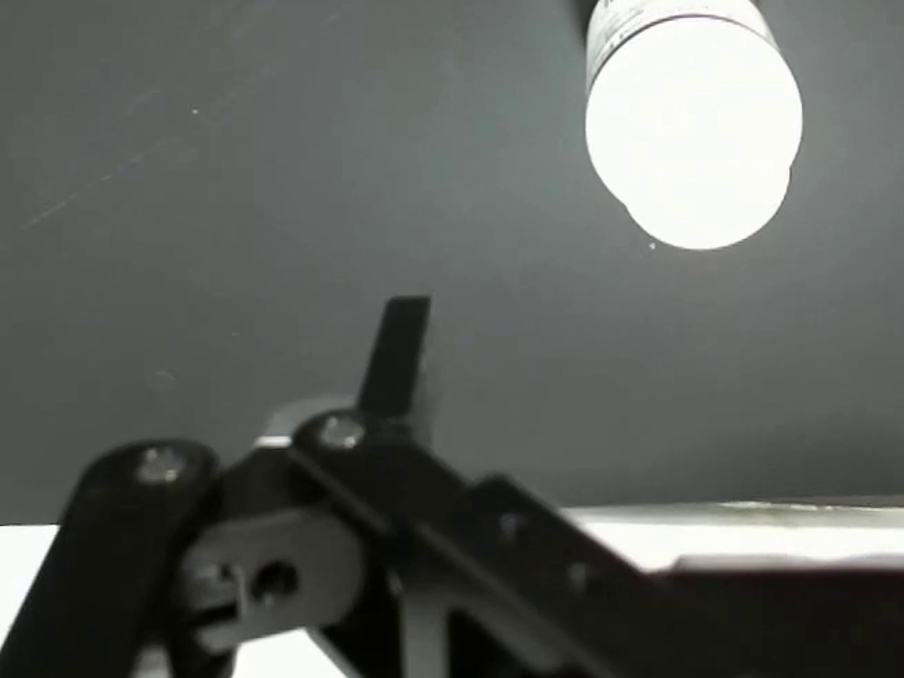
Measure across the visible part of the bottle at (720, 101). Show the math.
Physical size ≈ 5.3 cm
Opposite edges: (587, 101), (801, 101)
Size in pixels = 801 − 587 = 214 px
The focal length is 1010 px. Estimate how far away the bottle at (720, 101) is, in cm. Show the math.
Distance from the camera = focal length × physical size / size in pixels = 1010 × 5.3 / 214 = 25.0 cm
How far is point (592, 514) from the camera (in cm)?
43.4
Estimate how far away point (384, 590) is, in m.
0.104
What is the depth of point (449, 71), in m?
0.335
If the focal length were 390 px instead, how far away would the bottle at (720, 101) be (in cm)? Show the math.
Distance from the camera = focal length × physical size / size in pixels = 390 × 5.3 / 214 = 9.7 cm
